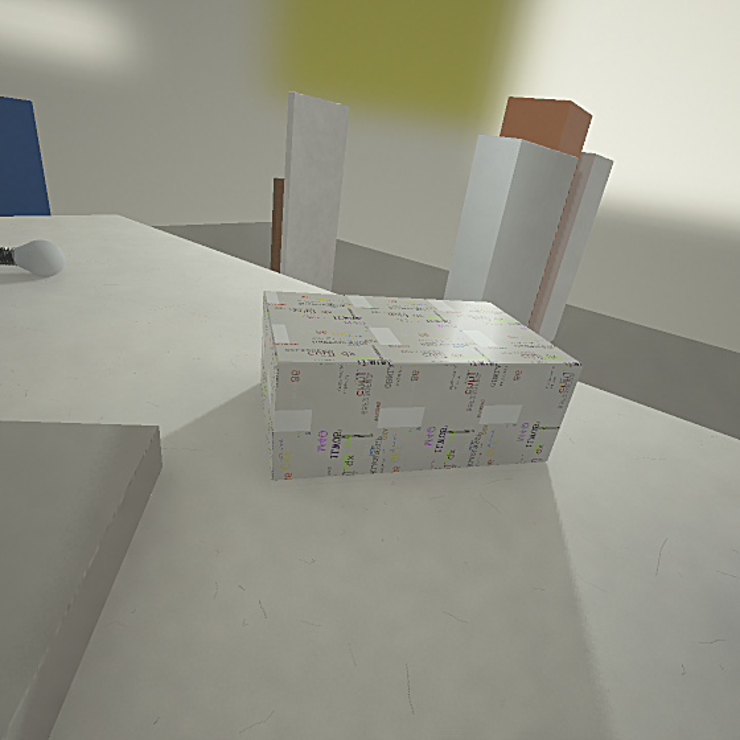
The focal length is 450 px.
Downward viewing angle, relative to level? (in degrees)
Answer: 26 deg
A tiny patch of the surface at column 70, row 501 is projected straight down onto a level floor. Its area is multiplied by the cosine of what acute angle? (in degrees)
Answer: 0 deg
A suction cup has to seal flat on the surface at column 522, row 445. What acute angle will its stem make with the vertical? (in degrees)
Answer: 90 deg
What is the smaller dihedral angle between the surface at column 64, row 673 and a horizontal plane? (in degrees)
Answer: 90 deg
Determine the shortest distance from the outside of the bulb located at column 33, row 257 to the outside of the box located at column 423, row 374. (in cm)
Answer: 27.1 centimeters
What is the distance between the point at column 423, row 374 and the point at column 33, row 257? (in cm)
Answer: 40.0 centimeters
